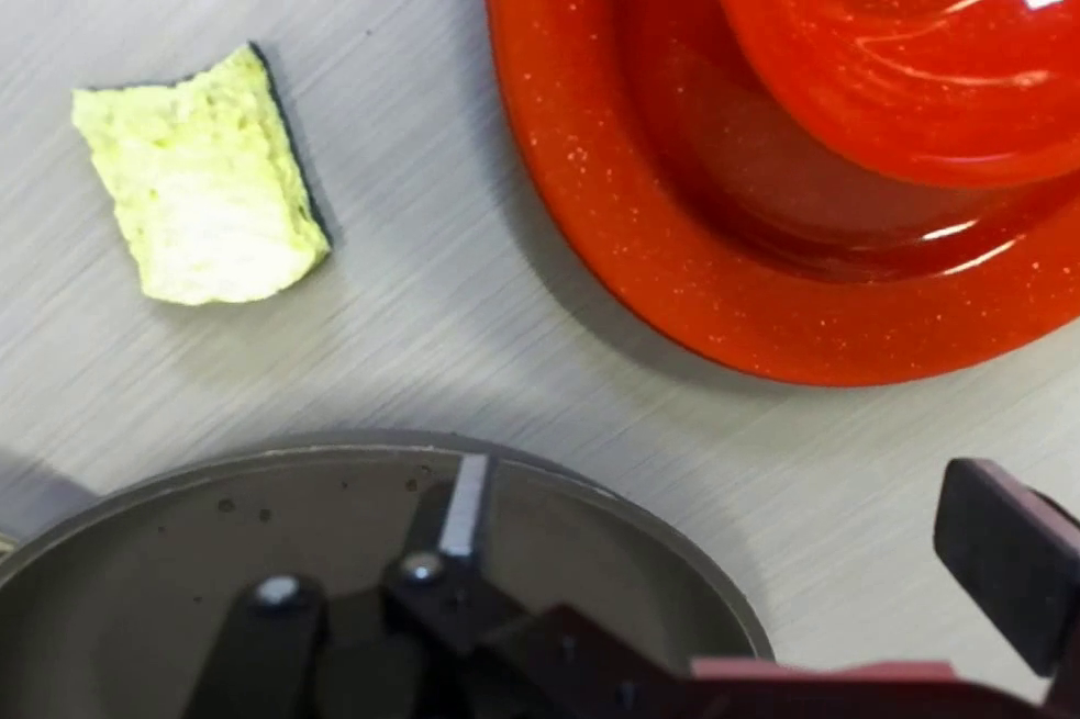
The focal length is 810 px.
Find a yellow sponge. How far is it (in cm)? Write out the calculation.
Pixel: (189, 138)
Endpoints: (115, 214), (291, 151)
Size in pixels = sqrt((291 - 115)**2 + (214 - 151)**2) = 187 px
Actual size ~ 5.3 cm
Distance = focal length * actual size / size in pixels = 810 * 5.3 / 187 = 23.0 cm
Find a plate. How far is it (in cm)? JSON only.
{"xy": [819, 309], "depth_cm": 27.7}
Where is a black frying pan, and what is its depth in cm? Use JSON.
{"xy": [81, 616], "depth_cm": 31.0}
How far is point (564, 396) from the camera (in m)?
0.300
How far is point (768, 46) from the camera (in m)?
0.189
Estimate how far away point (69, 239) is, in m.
0.252
